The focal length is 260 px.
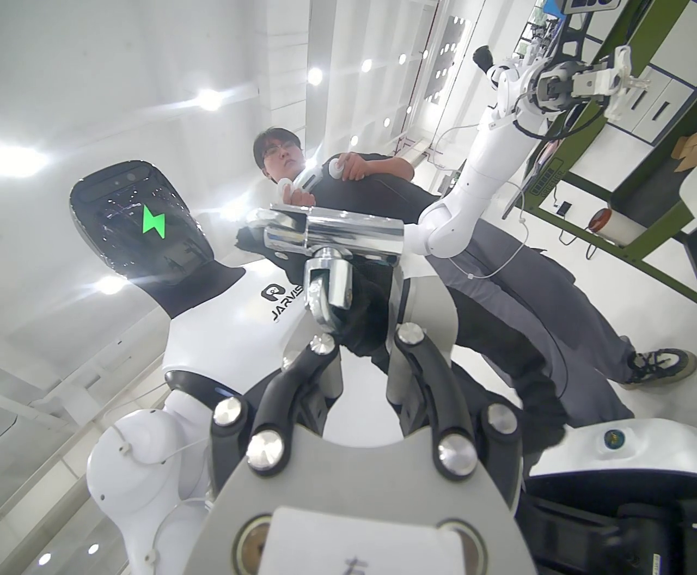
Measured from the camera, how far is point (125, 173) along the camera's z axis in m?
0.394

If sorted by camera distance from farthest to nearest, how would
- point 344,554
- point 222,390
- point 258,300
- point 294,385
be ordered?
point 258,300 > point 222,390 > point 294,385 > point 344,554

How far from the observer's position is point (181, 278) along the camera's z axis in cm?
43.4

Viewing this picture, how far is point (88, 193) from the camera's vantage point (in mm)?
354

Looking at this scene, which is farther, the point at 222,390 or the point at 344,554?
the point at 222,390

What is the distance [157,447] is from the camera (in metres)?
0.296

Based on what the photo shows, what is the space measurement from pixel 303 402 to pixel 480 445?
0.154 feet

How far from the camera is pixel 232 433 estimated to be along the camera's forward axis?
2.51 inches

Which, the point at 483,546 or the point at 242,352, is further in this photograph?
the point at 242,352

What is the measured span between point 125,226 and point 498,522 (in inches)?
20.55

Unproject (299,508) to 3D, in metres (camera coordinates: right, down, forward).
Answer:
(-0.012, 0.046, 0.050)

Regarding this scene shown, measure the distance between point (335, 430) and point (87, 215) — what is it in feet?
1.609

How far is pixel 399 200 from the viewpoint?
806 mm

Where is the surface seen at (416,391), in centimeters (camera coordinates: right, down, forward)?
(1.8, 3.5, 7.9)

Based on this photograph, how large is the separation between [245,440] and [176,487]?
37.8 cm

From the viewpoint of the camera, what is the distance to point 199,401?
0.344 meters

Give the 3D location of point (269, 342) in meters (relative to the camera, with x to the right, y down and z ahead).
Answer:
(-0.121, 0.092, 0.361)

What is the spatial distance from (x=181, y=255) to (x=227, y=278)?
91 millimetres

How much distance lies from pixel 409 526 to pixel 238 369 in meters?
0.347

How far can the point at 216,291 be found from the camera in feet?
1.381

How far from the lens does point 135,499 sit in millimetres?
271

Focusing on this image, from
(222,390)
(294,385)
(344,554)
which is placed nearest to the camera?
(344,554)

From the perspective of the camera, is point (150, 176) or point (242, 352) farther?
point (150, 176)
